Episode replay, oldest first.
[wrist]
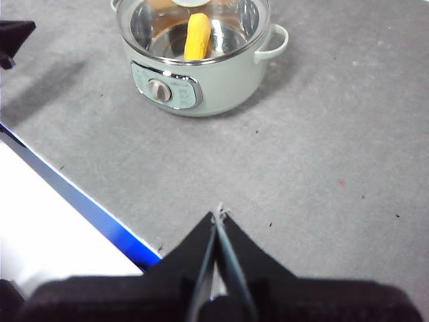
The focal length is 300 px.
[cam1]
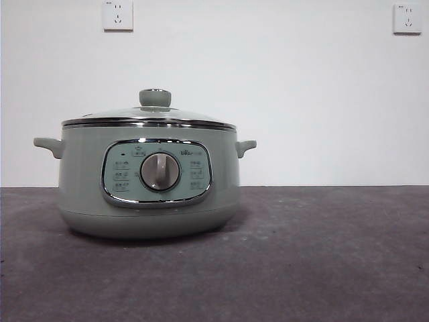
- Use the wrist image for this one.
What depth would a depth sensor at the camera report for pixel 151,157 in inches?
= 19.8
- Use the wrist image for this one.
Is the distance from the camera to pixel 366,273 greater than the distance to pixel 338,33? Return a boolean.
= false
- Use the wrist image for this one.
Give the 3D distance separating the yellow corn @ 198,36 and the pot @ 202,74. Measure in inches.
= 4.8
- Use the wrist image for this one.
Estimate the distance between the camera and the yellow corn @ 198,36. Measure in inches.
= 20.6
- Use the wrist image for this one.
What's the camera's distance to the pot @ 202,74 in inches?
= 17.3
